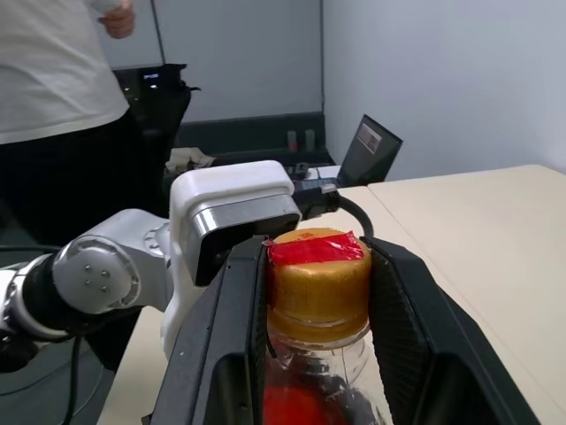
Q: What's the as-the-crow-flies distance from the yellowish cap at column 318, row 280 to the person at column 53, row 72? (Unit: cm) Roughly is fine.
A: 81
Q: Tell me the distance between the spot at pixel column 237, row 289 and the spot at pixel column 420, row 354. (Unit: cm) Roughly is fine.
A: 4
Q: Along the viewing direction, how far away is the person at column 53, row 72? (Unit: cm) Roughly is fine.
A: 68
Q: The yellowish cap at column 318, row 280 and the spot at pixel column 80, row 238: which one is nearer to the camera?
A: yellowish cap at column 318, row 280
